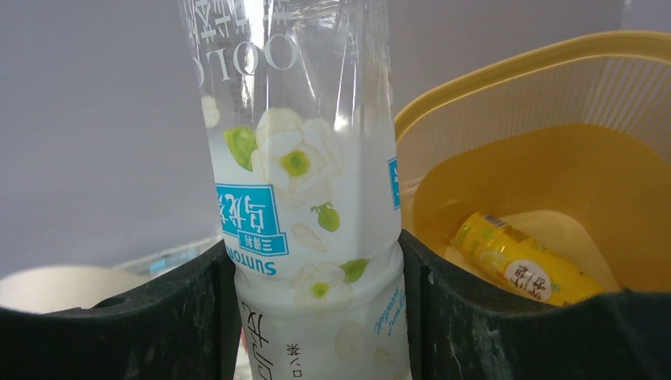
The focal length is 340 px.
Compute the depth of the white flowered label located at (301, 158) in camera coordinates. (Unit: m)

That's 0.090 metres.

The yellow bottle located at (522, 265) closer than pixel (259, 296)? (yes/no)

No

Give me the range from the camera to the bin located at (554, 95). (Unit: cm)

It's roughly 30.4 centimetres from the lens.

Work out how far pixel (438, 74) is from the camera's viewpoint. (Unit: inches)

16.0 inches, roughly.

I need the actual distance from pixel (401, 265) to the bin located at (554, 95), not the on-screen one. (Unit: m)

roughly 0.281 metres

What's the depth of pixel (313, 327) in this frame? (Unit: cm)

It's about 9.7 centimetres away.

